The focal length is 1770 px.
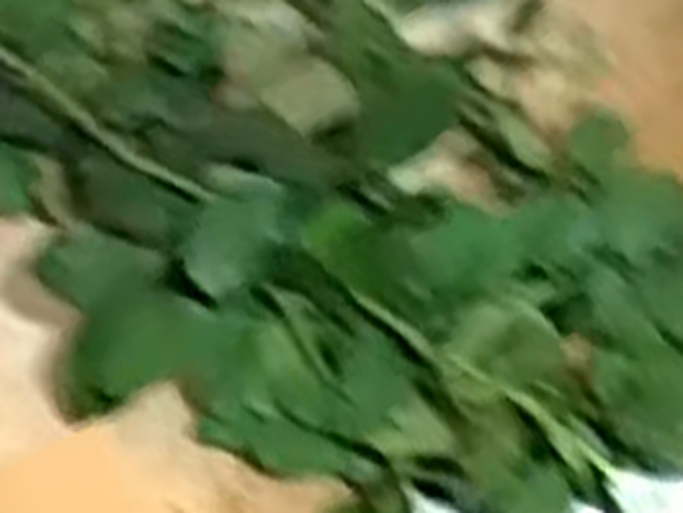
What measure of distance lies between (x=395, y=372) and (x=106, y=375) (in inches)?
5.44

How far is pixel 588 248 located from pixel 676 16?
0.224 meters

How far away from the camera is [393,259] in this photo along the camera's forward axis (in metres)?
0.849

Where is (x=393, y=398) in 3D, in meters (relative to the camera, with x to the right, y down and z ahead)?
(0.024, 0.066, 0.828)

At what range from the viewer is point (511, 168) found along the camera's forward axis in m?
0.951

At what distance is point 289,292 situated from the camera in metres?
0.856

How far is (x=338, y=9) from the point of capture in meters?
1.073

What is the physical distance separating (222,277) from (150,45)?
21.3cm

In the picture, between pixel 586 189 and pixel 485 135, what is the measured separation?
0.205 feet

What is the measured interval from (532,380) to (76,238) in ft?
0.747

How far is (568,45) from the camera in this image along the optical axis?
1048mm

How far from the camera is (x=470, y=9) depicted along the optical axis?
3.569ft

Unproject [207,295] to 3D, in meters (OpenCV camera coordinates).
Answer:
(-0.063, 0.018, 0.848)

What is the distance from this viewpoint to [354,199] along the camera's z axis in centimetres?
94.9

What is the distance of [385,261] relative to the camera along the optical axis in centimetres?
85.0

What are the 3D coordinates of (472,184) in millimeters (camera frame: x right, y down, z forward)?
(72, -39, 966)

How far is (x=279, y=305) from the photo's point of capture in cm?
85.9
